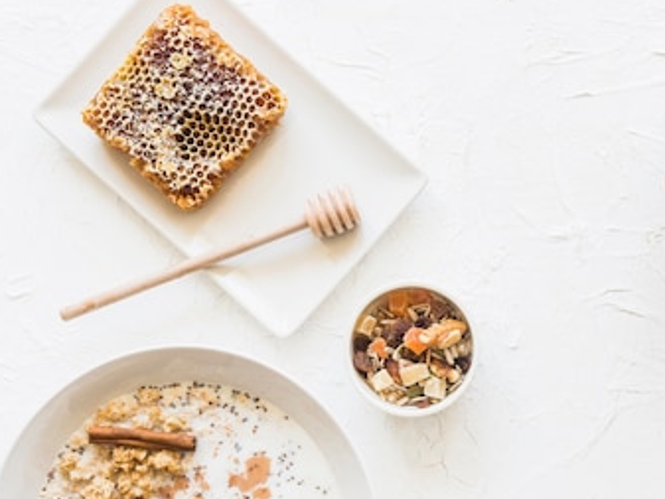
(1) What's the camera depth reading for the white rectangular plate at x=261, y=178 (cm)?
Solution: 107.1 centimeters.
(2) Report the depth value at the wooden honey dipper at x=316, y=219. [cm]
Solution: 104.9 centimeters.
(3) If I'm looking through this camera, how far away is the spot at x=58, y=314 (cm)?
Solution: 106.9 centimeters.
(4) How much distance separates the camera from the honeycomb piece at x=184, y=107 (cm)?
Solution: 104.9 centimeters.
